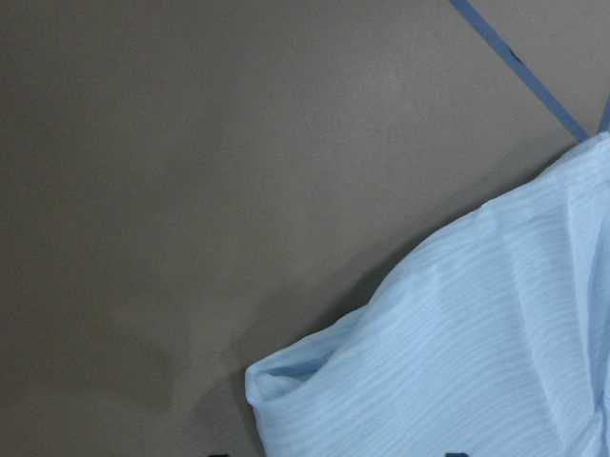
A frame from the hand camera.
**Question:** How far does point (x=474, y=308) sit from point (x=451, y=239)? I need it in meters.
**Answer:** 0.041

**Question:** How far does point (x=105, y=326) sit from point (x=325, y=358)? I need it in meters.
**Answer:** 0.090

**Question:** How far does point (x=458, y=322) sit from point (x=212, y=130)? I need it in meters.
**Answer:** 0.156

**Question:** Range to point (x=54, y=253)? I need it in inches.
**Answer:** 6.1

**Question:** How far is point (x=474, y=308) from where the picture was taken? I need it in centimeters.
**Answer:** 23.6

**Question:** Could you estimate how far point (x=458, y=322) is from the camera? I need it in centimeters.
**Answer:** 23.1

